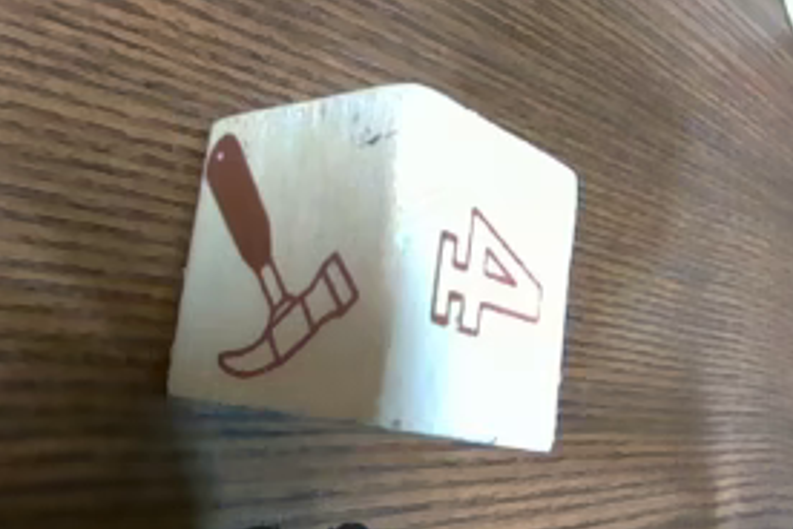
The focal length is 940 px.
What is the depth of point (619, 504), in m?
0.17
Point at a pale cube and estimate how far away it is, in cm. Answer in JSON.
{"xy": [372, 314], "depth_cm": 8.1}
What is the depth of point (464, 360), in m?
0.09
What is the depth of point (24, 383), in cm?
8.7
